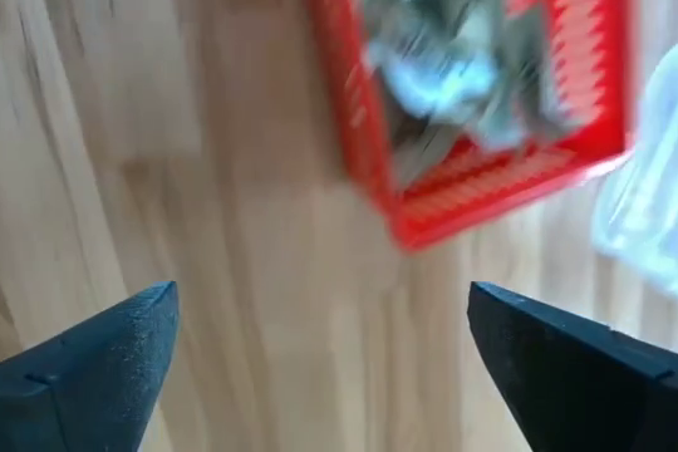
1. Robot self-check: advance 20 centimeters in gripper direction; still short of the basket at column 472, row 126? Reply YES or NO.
NO
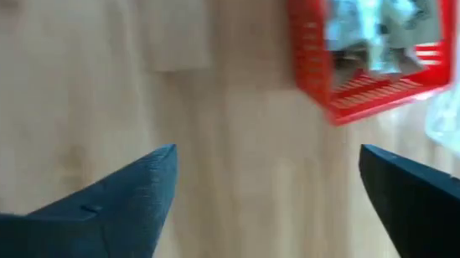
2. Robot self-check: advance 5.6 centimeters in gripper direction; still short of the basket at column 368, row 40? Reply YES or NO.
YES
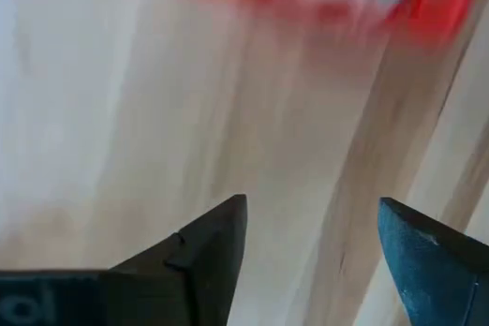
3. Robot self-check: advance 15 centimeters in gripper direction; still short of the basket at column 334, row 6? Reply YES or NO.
NO
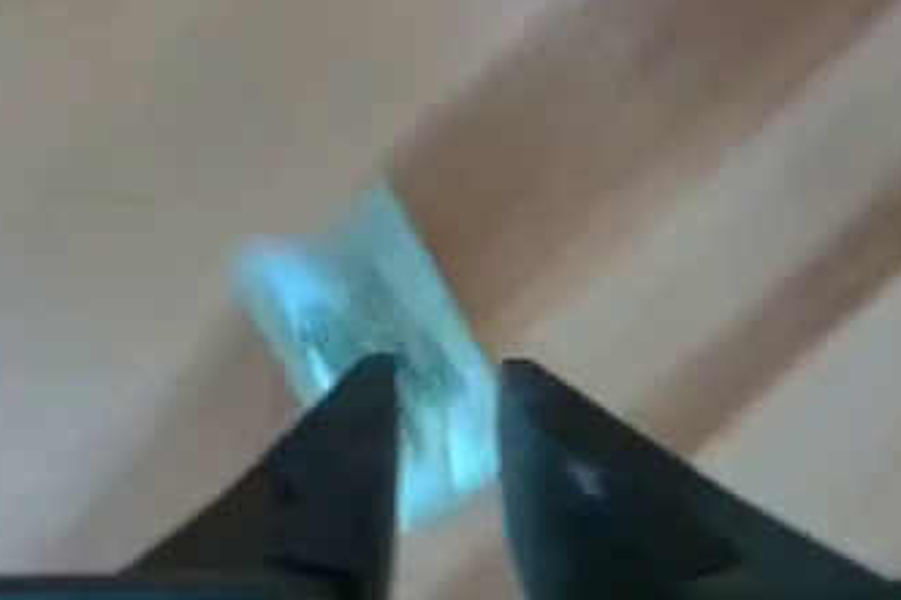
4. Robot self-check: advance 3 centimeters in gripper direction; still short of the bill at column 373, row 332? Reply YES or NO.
YES
